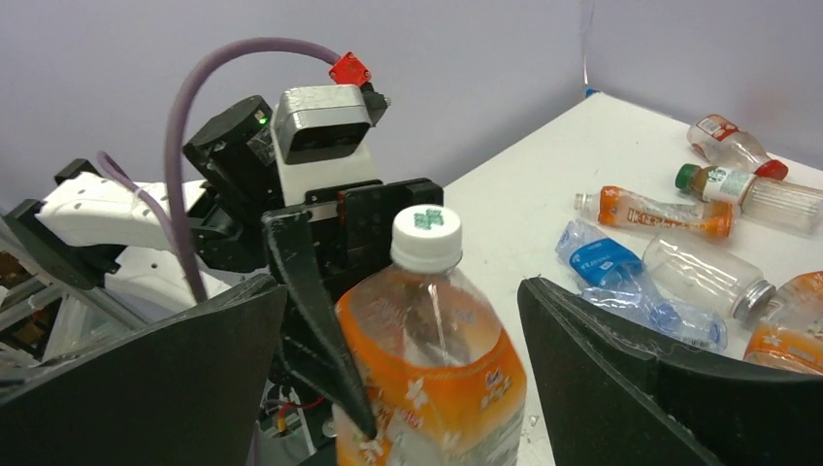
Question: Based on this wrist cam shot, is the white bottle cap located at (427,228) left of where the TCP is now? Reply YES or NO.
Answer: NO

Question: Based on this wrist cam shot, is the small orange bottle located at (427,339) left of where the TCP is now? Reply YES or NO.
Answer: NO

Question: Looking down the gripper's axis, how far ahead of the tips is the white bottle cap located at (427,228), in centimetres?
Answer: ~3.2 centimetres

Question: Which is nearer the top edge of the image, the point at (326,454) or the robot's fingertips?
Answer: the robot's fingertips

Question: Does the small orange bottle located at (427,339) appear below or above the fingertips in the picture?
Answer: below

